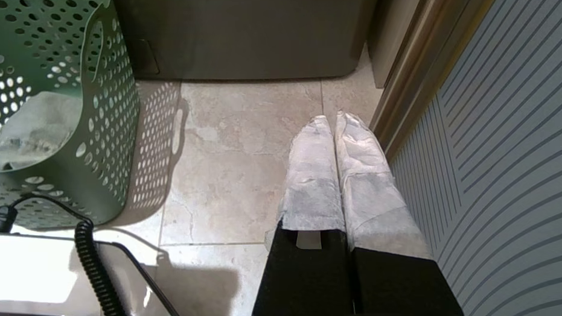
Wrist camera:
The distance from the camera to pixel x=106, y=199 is 692 mm.
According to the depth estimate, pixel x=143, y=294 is 484 mm from the camera.
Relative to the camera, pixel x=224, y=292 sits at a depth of 709 mm.
